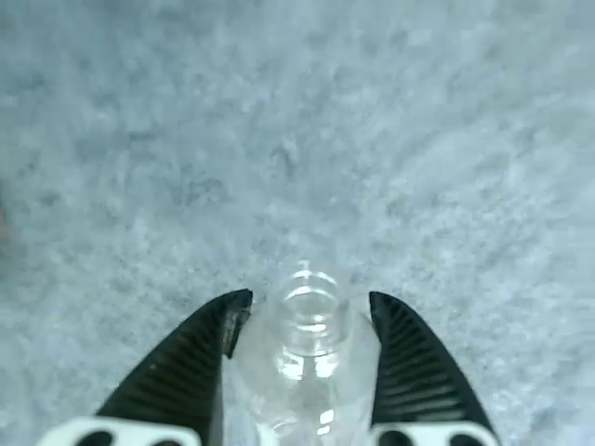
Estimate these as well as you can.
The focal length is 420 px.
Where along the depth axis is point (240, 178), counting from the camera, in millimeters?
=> Its depth is about 131 mm.
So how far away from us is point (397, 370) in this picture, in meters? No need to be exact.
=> Depth: 0.09 m.
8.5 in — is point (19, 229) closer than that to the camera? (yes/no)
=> yes
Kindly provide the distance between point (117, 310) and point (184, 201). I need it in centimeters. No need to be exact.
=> Roughly 6 cm.
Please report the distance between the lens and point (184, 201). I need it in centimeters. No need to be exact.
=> About 14 cm.
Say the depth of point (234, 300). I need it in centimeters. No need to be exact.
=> It's about 12 cm away.
